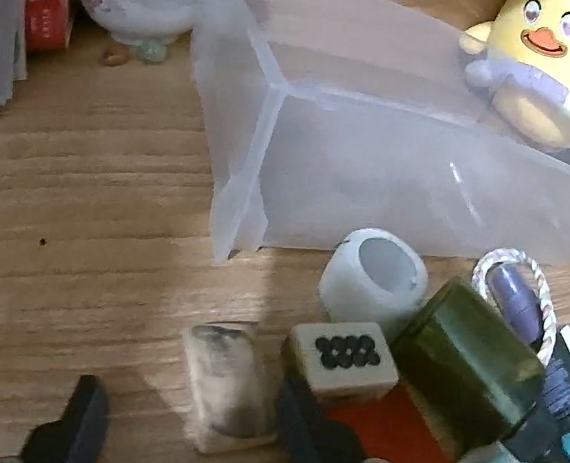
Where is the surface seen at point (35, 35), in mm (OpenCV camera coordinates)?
(-139, -122, 204)

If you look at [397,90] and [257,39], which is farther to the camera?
[397,90]

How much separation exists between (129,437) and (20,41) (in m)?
0.218

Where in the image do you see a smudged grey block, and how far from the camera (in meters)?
[225,397], 0.129 meters

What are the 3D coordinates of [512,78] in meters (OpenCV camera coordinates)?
(0.206, -0.136, 0.323)

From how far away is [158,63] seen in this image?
0.837ft

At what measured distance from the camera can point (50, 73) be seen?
0.219 meters

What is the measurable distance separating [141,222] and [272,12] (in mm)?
163

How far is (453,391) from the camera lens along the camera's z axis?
0.132m

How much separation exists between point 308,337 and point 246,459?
0.143 feet

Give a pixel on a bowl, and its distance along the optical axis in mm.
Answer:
(138, 3), 218 mm

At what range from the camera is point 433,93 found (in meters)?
0.318

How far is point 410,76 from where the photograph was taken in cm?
30.2

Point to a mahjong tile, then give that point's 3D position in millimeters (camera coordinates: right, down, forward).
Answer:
[340, 361], at (19, 41, 131)

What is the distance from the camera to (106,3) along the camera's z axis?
0.717 ft

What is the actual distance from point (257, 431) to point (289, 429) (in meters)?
0.029

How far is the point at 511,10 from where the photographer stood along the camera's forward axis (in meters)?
0.354

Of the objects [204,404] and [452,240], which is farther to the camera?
[452,240]

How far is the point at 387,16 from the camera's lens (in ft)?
0.846

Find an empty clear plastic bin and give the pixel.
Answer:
(368, 127)

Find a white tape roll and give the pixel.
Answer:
(374, 282)

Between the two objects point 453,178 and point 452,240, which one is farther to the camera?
point 452,240
